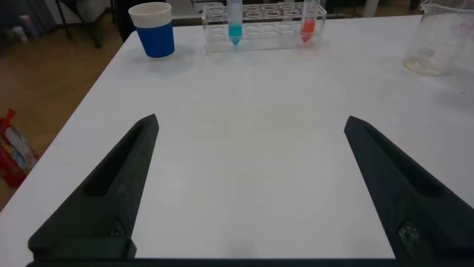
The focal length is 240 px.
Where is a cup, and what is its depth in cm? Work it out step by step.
Position in the image: (158, 33)
Endpoints: (137, 31), (172, 28)
Apparent size = √((172 − 137)² + (31 − 28)²) = 35 px
Real size ≈ 6.3 cm
Depth = focal length × real size / apparent size = 240 × 6.3 / 35 = 43.2 cm
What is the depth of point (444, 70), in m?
0.40
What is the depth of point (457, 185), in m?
0.26
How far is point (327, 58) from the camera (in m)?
0.47
